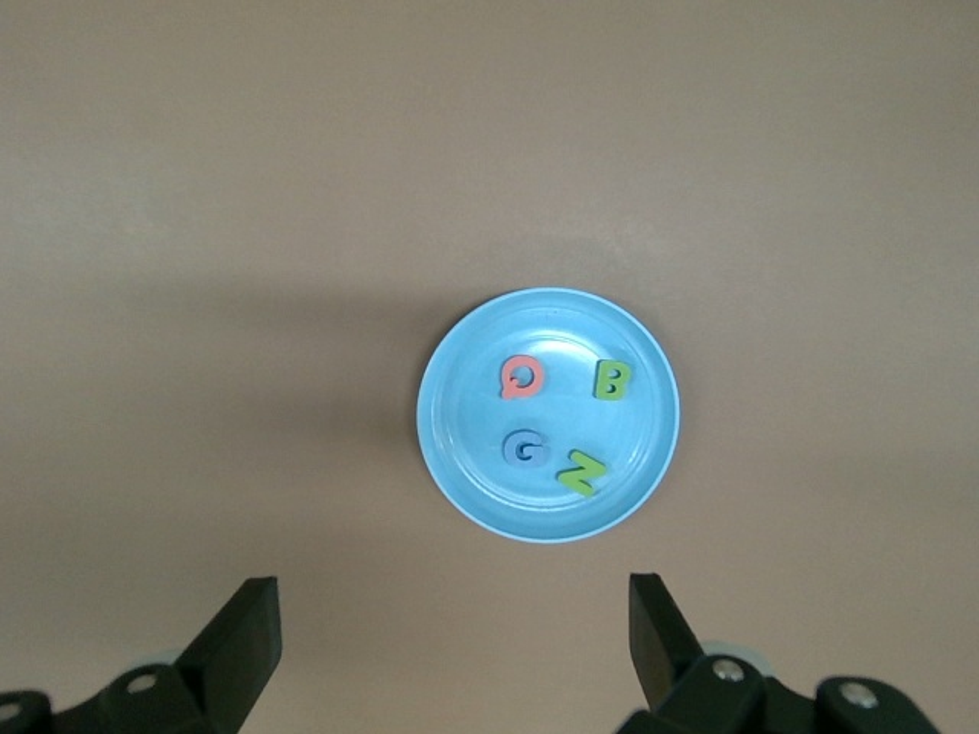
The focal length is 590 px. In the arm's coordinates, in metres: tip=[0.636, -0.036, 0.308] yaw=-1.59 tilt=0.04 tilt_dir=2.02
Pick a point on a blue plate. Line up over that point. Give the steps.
Blue plate: pixel (459, 412)
Going straight down, the gripper lands at: (487, 394)
Error right in the image ≈ -0.022 m
Error up in the image ≈ -0.013 m
Image right, in the arm's axes = (cos(yaw), sin(yaw)) = (cos(-1.59), sin(-1.59)) = (-0.019, -1.000)
Image up, in the arm's axes = (-sin(yaw), cos(yaw)) = (1.000, -0.019)
Move = error right · image right + error up · image up = -0.022 · (-0.019, -1.000) + (-0.013) · (1.000, -0.019) = (-0.013, 0.022) m
Target = tip + move = (0.636, -0.036) + (-0.013, 0.022) = (0.623, -0.014) m
Length of the move = √((-0.013)² + 0.022²) = 0.026 m
Lined up already (within 0.02 m)? 0.026 ≥ 0.02, so no
